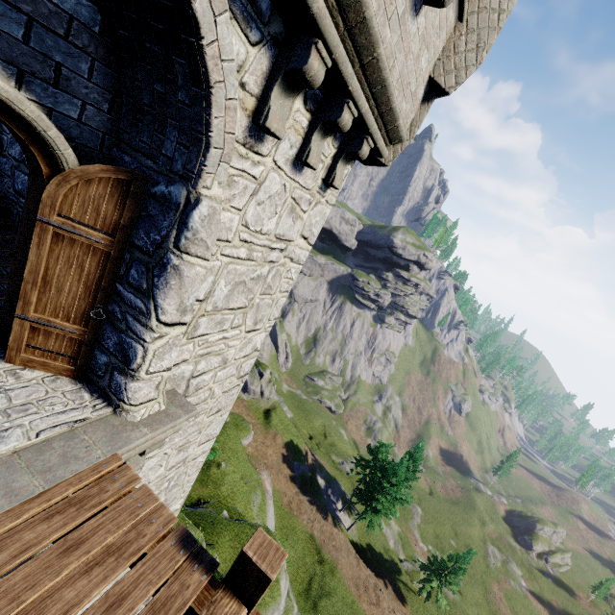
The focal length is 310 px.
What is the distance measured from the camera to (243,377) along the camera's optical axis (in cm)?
661

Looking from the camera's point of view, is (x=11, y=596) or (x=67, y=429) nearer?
(x=11, y=596)

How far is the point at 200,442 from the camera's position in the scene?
6.58m

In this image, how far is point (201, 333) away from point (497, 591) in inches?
2927

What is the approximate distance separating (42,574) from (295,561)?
125 feet

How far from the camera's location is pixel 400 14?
3.31m

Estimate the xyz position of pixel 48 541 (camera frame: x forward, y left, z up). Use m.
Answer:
(2.40, 2.02, -1.83)

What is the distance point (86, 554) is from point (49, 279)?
265 centimetres

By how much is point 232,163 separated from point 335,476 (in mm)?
54627

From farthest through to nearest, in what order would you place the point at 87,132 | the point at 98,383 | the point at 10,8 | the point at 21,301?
the point at 98,383 → the point at 21,301 → the point at 87,132 → the point at 10,8

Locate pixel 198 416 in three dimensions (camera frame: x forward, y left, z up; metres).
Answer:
(5.79, 2.05, -2.05)

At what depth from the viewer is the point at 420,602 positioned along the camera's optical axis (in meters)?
37.8

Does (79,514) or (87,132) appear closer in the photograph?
(79,514)

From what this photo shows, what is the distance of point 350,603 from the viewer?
31250 mm

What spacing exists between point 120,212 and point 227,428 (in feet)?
91.0

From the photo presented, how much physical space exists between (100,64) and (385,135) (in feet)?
12.7

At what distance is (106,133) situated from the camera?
125 inches

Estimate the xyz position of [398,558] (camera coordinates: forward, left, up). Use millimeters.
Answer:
(44188, -13049, -36109)

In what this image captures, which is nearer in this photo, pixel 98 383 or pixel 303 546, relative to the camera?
pixel 98 383

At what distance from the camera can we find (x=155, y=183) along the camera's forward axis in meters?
3.10

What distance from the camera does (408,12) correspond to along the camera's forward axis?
3.42 meters

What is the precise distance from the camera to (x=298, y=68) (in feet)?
9.23

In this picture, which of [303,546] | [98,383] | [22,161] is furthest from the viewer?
[303,546]
